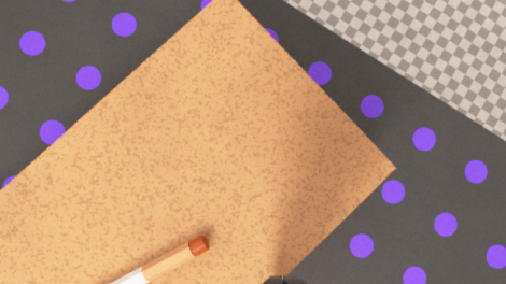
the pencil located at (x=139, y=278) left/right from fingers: left 7.5 cm
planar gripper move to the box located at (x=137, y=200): left 8.0 cm / up 4.4 cm
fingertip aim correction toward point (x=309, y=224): right 1.6 cm / up 3.0 cm
